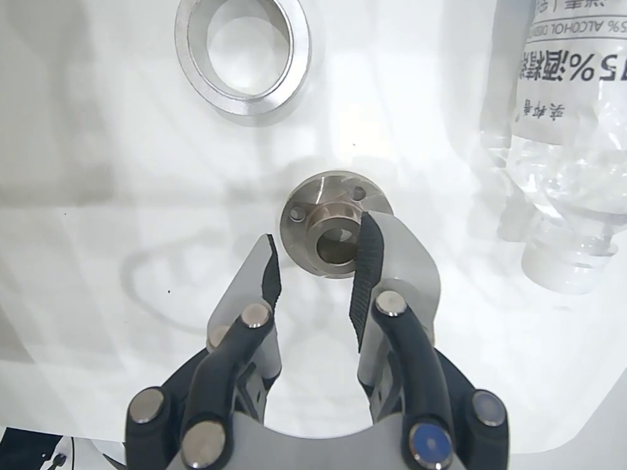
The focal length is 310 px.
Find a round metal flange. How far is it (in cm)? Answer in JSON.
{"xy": [320, 222], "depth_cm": 12.7}
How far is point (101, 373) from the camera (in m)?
0.21
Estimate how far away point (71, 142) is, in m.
0.14
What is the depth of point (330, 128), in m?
0.13
